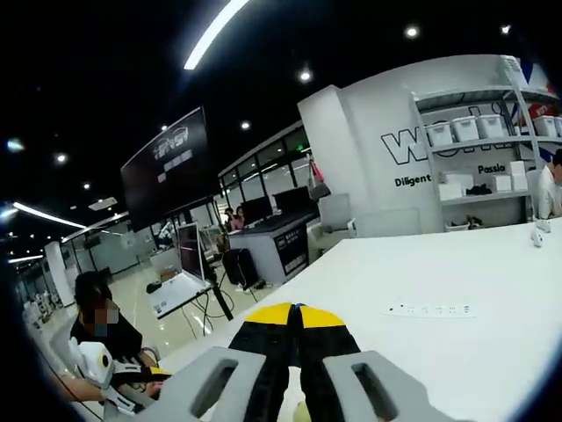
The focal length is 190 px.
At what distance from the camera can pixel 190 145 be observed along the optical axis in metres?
0.55

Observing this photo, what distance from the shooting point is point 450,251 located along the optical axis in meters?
0.56

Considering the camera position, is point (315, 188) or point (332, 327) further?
point (315, 188)

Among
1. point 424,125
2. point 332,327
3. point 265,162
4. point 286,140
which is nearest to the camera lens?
point 332,327

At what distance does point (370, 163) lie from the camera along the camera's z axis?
241.0 cm

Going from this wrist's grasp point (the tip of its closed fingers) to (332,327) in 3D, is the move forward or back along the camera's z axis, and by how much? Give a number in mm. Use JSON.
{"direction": "back", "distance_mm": 50}

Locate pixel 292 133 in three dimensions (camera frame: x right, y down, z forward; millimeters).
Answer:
(22, -1873, 3672)

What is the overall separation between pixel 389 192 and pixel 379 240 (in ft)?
5.62

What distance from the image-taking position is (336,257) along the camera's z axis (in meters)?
0.93

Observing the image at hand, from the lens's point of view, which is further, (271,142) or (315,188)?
(271,142)

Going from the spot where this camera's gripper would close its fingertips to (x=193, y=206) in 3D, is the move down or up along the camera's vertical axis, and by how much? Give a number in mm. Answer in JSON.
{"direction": "up", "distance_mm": 108}

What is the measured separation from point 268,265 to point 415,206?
2185mm

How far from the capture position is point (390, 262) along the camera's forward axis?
27.12 inches

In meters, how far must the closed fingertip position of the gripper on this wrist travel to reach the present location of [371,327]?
0.40

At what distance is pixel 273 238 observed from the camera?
2.23m

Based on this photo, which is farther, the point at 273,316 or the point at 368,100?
the point at 368,100

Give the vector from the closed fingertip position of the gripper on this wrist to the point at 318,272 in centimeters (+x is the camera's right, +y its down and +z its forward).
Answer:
(11.1, 18.3, 69.7)

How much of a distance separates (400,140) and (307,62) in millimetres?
1793

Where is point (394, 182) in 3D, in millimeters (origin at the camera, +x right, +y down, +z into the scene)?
(1433, -528, 2260)

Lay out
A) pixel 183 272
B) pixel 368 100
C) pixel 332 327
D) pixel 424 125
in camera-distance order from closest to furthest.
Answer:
pixel 332 327
pixel 183 272
pixel 424 125
pixel 368 100

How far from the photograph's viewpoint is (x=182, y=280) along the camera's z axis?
0.73m

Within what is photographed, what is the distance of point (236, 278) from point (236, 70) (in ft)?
9.96

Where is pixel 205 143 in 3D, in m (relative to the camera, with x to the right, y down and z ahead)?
(-0.293, -0.259, 0.538)

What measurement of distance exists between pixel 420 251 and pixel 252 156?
15.189 ft

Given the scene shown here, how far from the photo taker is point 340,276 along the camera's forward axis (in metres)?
0.72

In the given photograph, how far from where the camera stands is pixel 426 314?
34.3 cm

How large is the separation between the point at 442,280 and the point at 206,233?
575.2 centimetres
